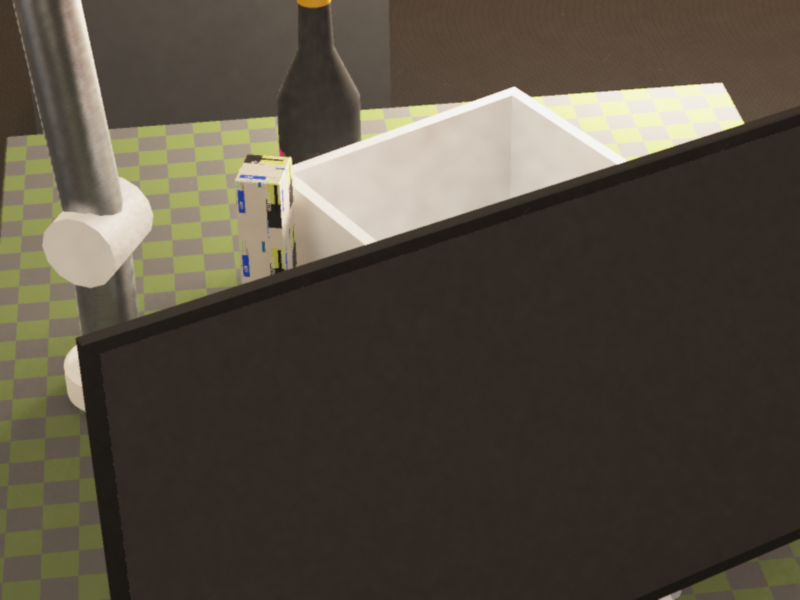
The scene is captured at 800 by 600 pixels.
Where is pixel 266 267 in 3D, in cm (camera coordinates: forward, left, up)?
(166.7, 11.3, 2.8)

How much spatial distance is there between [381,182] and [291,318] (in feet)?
2.387

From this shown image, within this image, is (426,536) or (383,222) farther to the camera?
(383,222)

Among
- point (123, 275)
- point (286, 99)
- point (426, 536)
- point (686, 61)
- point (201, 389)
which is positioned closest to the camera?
point (201, 389)

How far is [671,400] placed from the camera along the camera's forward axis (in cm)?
124.7

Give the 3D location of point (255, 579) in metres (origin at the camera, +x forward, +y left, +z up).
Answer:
(1.139, 0.084, -0.162)

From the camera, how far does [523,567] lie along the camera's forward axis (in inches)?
49.50

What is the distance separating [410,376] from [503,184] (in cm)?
76.3

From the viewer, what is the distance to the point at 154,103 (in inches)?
110.58

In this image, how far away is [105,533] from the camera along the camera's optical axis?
106.5 cm

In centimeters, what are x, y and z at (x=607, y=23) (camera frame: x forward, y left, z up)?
(361.2, -38.2, 50.9)

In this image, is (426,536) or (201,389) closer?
(201,389)

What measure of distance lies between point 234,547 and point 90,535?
487 mm

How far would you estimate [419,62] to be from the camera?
349.8 cm

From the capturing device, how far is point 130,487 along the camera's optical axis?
3.461 feet

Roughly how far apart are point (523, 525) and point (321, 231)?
0.498 m

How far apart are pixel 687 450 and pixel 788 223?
6.60 inches

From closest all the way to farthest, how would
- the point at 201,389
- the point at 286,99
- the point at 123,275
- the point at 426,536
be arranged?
the point at 201,389, the point at 426,536, the point at 123,275, the point at 286,99

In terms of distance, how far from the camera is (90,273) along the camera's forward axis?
1.619 metres

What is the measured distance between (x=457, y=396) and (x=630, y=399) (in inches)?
5.37

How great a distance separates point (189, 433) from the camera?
1057 millimetres

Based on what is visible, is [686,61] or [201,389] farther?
[686,61]

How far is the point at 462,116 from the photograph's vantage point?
178.8cm
